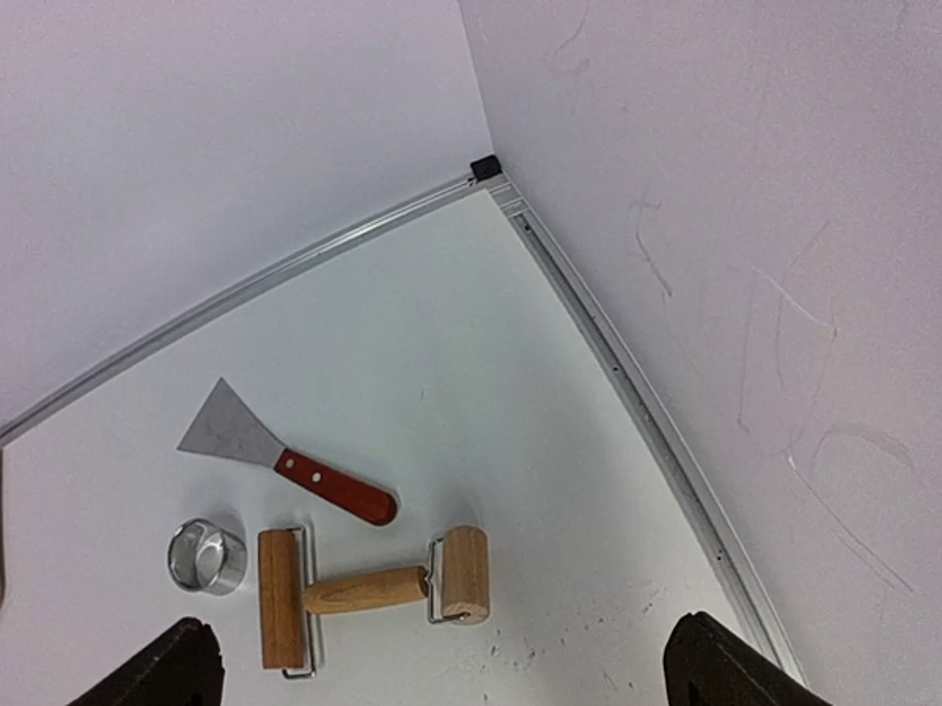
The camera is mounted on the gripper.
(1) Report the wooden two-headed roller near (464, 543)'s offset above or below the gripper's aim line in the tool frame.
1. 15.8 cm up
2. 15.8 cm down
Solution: 2.
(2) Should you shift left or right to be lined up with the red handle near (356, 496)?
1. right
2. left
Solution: 2.
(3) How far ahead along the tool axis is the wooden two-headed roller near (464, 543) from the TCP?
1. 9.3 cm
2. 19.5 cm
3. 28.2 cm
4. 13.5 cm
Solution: 2.
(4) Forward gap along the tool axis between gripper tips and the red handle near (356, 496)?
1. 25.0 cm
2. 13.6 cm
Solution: 1.
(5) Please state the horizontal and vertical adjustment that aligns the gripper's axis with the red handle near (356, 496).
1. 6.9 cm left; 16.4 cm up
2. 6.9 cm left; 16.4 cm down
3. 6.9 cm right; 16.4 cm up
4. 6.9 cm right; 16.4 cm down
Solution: 2.
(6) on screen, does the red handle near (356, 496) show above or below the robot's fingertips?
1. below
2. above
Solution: 2.
